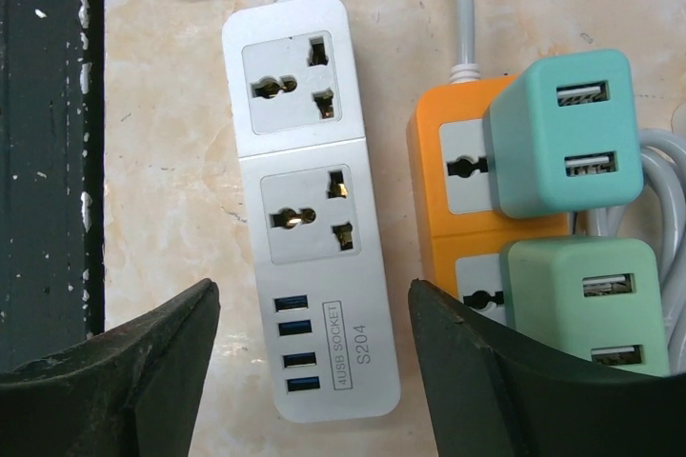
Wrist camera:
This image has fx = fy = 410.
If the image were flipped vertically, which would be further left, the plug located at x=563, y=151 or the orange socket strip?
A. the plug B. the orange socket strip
B. the orange socket strip
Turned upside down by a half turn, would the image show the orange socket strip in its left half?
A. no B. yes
B. yes
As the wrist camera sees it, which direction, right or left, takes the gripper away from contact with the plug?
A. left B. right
A. left
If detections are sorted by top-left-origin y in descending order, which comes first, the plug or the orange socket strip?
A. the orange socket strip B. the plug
A. the orange socket strip
